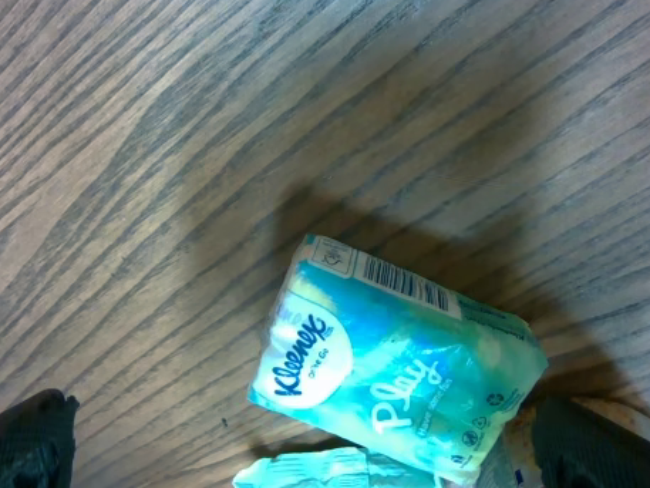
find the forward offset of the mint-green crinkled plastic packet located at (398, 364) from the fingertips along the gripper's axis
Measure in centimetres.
3.1
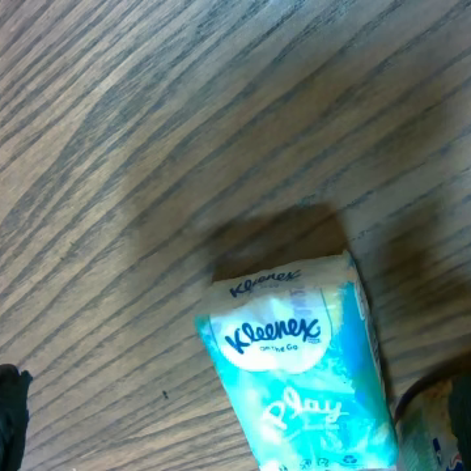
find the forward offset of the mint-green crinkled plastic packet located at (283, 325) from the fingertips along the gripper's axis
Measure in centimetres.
3.4
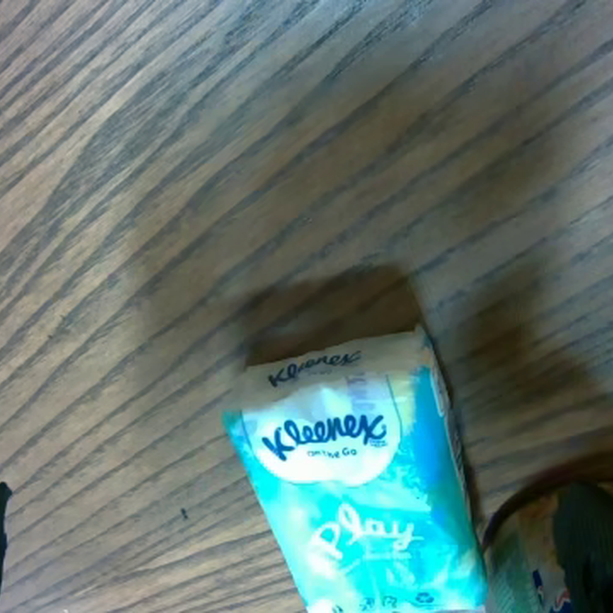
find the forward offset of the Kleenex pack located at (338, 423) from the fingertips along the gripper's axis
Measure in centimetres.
3.4
